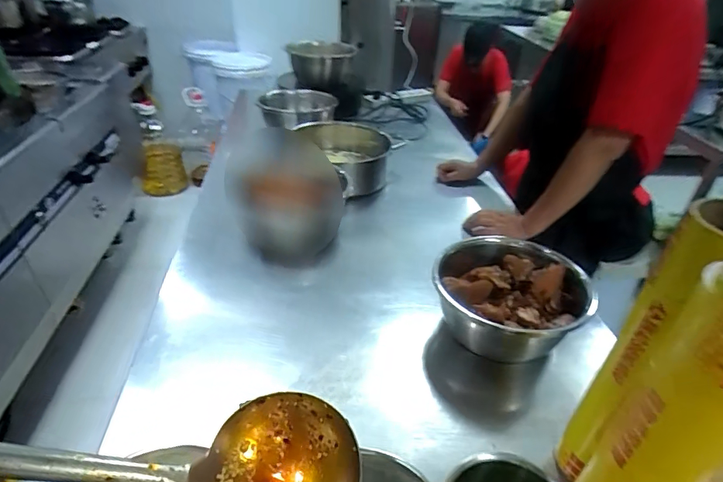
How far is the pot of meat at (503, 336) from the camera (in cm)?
78.3
